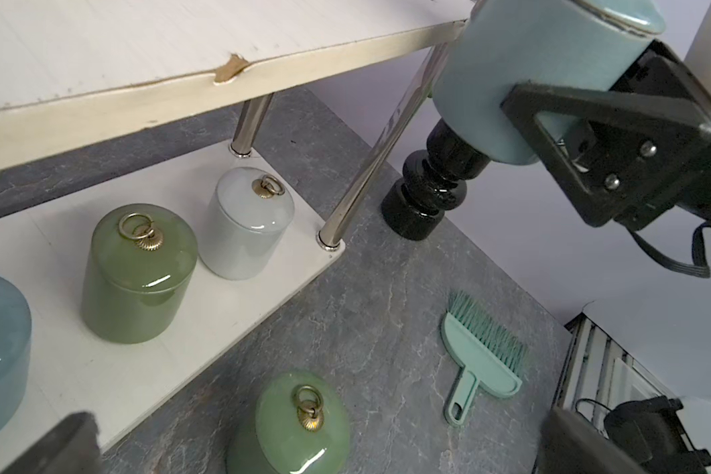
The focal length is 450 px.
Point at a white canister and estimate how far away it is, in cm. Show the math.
Position in the image: (252, 204)
Edge pixels: (218, 274), (268, 174)
Size in pixels = √((268 − 218)² + (274 − 174)²) = 112 px
Actual size ≈ 9.8 cm
Depth = focal length × actual size ÷ size in pixels = 450 × 9.8 ÷ 112 = 39.4 cm
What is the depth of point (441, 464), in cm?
47.3
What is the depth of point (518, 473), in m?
0.504
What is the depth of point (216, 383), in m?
0.429
